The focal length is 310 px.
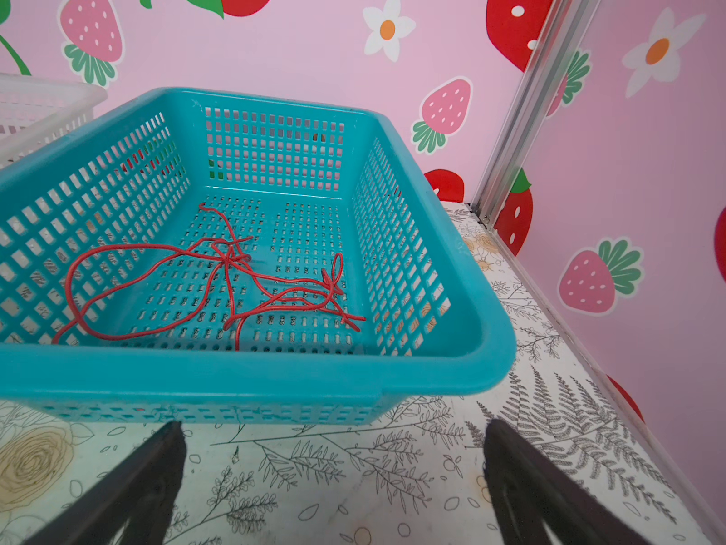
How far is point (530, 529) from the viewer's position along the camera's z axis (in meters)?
0.083

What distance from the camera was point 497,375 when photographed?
0.116m

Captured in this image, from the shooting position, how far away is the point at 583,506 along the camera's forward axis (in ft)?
0.222

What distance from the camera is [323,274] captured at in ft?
0.944

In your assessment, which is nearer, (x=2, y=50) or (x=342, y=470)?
(x=342, y=470)

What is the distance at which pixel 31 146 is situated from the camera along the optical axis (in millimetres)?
182

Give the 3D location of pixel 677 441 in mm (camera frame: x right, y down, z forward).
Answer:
(246, 125, 270)

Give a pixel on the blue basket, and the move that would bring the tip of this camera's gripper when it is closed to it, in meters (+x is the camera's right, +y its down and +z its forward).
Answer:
(187, 373), offset (-0.046, -0.018, -0.002)

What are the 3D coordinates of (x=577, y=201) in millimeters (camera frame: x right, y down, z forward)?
(239, -75, 366)

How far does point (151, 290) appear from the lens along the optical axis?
23.4 centimetres

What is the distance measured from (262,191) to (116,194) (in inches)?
6.92

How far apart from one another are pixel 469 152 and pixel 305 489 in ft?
1.484

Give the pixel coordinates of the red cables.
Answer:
(230, 264)

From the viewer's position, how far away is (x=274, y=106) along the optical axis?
0.339m

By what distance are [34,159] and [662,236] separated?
464mm

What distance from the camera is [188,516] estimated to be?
148mm

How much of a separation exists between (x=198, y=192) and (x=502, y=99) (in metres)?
0.418

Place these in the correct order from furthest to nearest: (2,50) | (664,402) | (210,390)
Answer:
1. (2,50)
2. (664,402)
3. (210,390)

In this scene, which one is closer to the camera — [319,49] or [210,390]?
[210,390]
